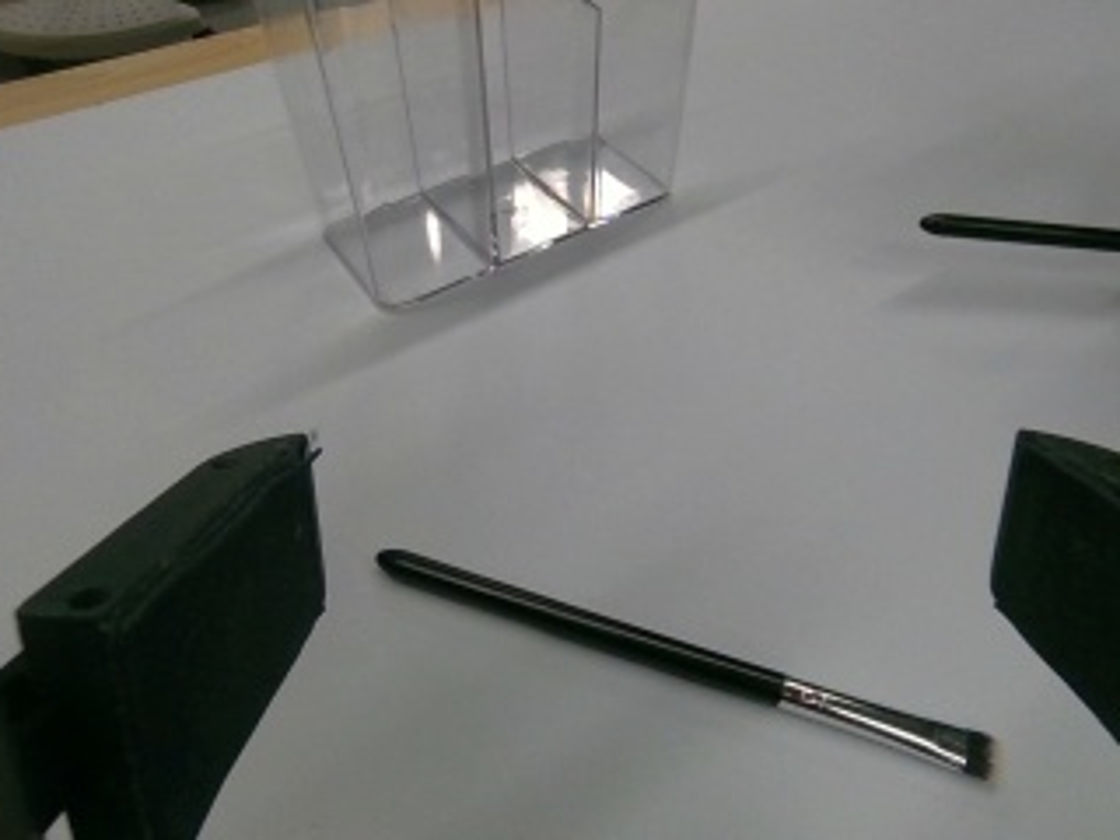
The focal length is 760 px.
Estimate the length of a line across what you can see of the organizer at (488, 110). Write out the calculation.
Real span ≈ 13.2 cm
Edge pixels: (302, 154), (673, 154)
Apparent span = 673 - 302 = 371 px
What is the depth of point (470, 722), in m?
0.17
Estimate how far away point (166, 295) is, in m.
0.26
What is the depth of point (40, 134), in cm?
32.6
